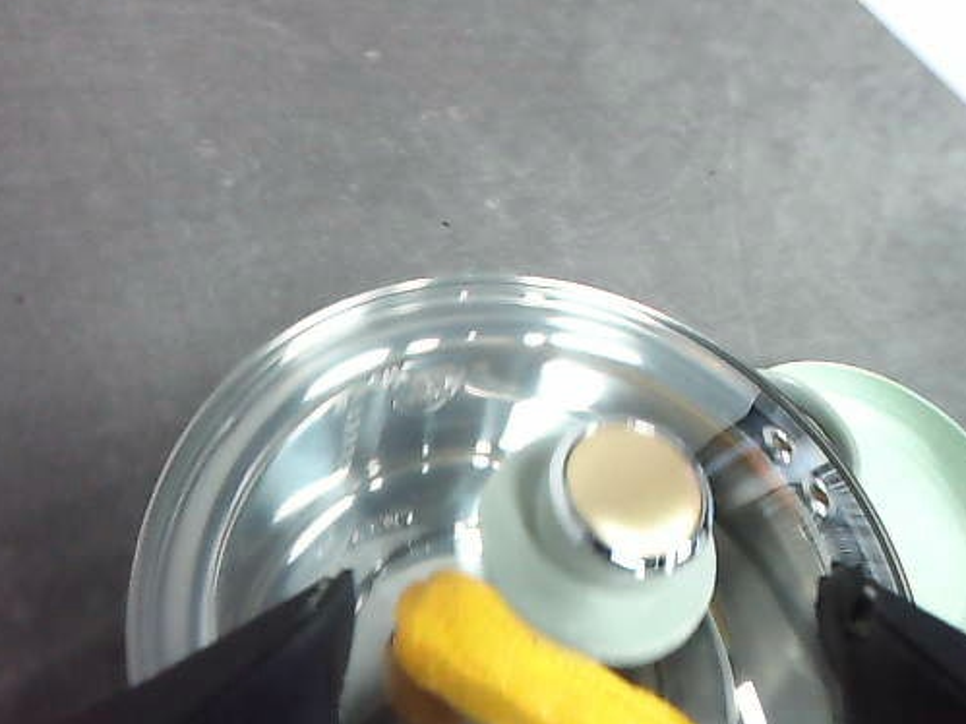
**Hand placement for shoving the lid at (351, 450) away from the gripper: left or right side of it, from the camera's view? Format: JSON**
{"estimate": "right"}

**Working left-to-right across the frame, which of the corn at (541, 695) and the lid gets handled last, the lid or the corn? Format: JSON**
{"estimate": "the corn"}

